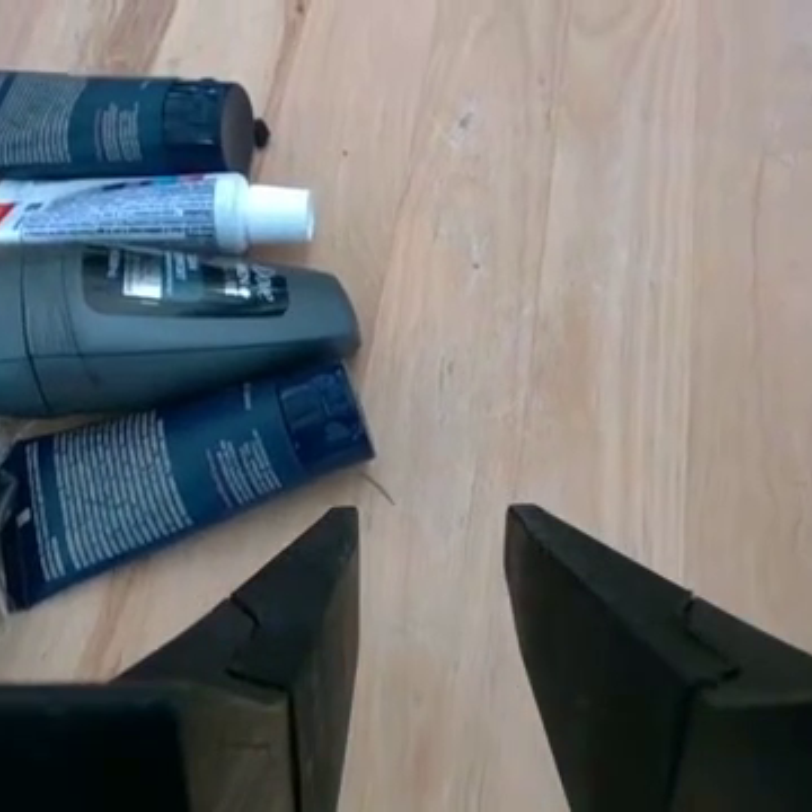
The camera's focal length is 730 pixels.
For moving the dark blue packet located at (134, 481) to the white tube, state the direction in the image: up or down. Up
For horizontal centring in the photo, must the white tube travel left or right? Right
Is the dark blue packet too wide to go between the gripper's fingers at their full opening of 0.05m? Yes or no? No
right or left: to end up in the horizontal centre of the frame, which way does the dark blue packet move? Right
